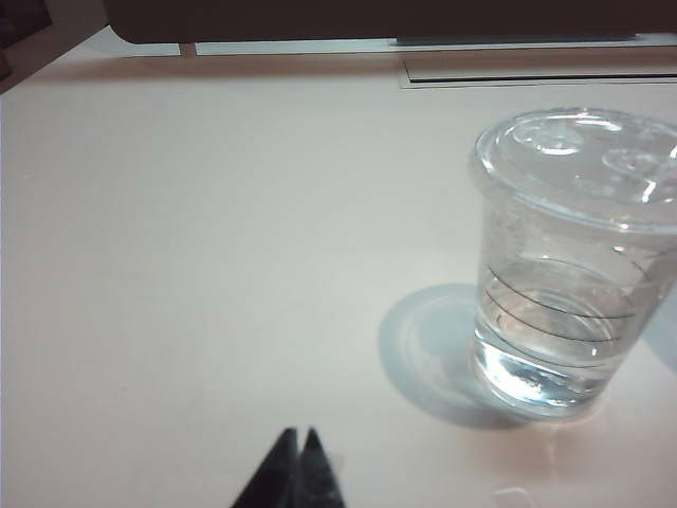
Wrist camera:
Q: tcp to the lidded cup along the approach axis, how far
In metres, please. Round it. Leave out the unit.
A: 0.08
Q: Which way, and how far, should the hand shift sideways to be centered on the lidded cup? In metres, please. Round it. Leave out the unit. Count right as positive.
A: 0.09
